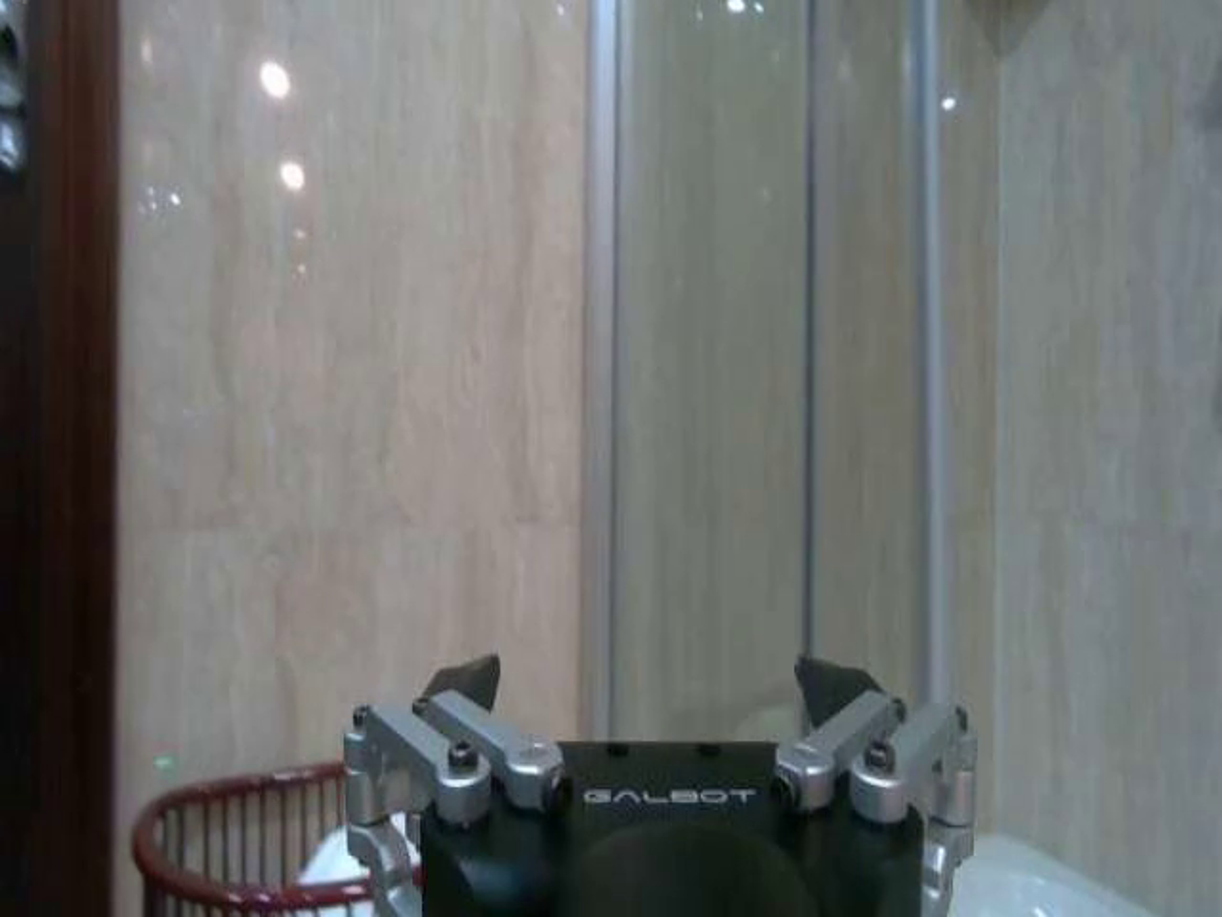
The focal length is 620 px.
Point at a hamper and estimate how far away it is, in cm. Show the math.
Pixel: (239, 841)
Endpoints: (136, 865), (323, 837)
Span in the image = √((323 − 136)² + (865 − 837)²) = 189 px
Real span ≈ 18.1 cm
Distance from the camera = focal length × real span / span in the image = 620 × 18.1 / 189 = 59.4 cm
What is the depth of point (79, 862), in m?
0.555
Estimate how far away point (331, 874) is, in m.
0.583
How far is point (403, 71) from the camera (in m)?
0.691
